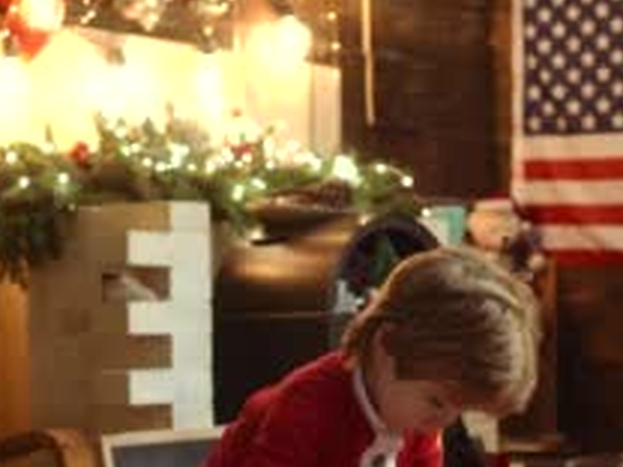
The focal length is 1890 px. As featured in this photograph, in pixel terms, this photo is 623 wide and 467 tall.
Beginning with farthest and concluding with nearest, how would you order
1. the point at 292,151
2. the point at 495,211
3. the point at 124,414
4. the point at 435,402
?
the point at 495,211 → the point at 292,151 → the point at 124,414 → the point at 435,402

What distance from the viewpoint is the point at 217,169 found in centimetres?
468

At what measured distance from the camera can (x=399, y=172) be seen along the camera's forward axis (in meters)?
5.66

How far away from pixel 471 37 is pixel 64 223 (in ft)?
8.08

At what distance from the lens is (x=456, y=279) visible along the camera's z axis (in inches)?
93.7

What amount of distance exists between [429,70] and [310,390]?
4.03 metres

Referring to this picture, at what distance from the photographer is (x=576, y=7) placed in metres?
6.34

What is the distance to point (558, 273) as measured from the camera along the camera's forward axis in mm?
6483

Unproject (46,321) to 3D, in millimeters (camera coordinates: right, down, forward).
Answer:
(-638, 214, 4591)

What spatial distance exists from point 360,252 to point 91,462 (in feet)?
3.82

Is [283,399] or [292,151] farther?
[292,151]

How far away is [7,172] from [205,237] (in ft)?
1.62

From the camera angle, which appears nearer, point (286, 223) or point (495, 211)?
point (286, 223)

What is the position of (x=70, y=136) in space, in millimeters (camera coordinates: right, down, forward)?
(-637, -257, 5062)

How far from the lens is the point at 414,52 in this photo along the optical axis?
6352 mm

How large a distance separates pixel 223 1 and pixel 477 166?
146 centimetres

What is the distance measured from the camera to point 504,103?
262 inches

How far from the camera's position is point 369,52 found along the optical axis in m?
6.11

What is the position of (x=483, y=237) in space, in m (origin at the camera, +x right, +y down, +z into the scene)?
(0.56, 0.01, 6.15)

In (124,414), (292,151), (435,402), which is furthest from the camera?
(292,151)

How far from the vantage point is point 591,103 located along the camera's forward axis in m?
6.27

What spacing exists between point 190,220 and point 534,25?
7.60 ft

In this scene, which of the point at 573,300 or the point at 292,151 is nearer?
the point at 292,151
